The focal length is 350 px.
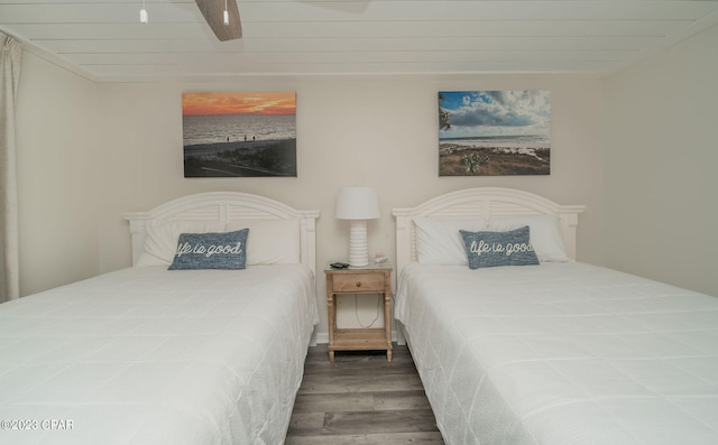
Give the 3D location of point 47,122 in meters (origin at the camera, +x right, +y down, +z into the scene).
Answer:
(-2.19, -0.70, 2.46)

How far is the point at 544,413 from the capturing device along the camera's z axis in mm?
788

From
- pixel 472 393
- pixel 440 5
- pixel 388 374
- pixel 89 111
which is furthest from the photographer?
pixel 89 111

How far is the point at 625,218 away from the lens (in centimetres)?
278

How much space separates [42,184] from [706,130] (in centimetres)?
430

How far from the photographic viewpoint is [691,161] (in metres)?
2.22

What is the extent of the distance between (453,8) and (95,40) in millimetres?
2172

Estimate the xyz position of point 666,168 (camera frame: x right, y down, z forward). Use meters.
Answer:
(2.10, -0.37, 2.39)

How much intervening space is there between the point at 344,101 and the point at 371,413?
7.50 feet

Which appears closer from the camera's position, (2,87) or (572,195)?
(2,87)

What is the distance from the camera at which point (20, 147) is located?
7.40ft

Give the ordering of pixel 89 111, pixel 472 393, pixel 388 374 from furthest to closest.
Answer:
pixel 89 111 → pixel 388 374 → pixel 472 393

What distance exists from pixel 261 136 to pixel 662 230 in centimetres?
305

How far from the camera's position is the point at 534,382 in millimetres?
896

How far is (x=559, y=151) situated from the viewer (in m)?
2.98

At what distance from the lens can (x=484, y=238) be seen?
96.2 inches

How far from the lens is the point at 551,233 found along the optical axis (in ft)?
8.57

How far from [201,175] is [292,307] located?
1.64 metres

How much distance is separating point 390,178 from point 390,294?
3.12 ft

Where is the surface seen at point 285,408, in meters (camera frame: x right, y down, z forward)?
(-0.32, 0.81, 1.52)

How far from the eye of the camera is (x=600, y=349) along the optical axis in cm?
108

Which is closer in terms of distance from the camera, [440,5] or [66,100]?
[440,5]

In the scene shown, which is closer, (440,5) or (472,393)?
(472,393)
